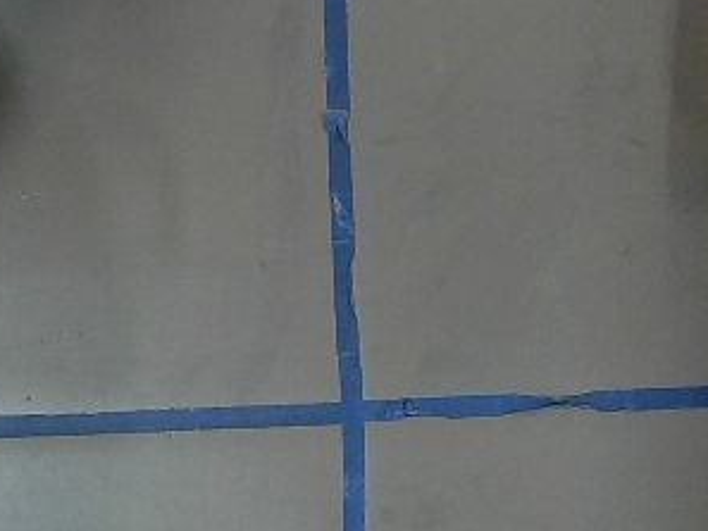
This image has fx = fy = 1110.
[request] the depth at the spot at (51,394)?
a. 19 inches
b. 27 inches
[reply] a
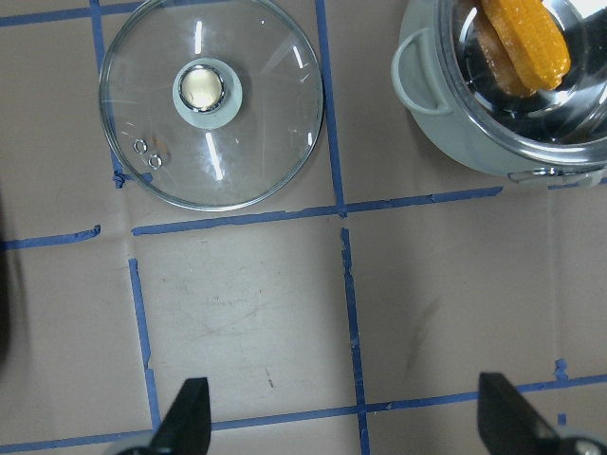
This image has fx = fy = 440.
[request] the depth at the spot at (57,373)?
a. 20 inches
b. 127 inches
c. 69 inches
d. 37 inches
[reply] a
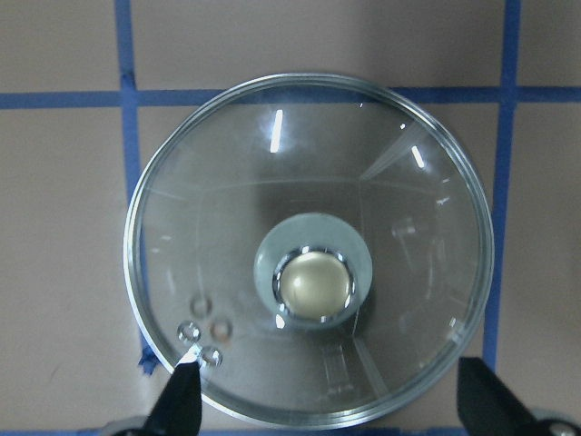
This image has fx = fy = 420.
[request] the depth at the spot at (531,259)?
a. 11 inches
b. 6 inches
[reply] a
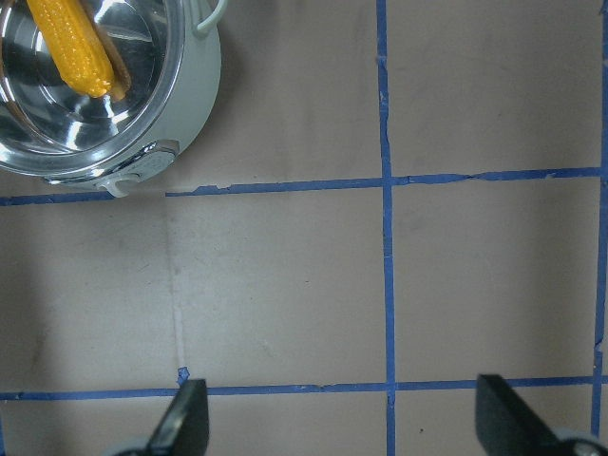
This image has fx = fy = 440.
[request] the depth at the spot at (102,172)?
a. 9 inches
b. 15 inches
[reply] b
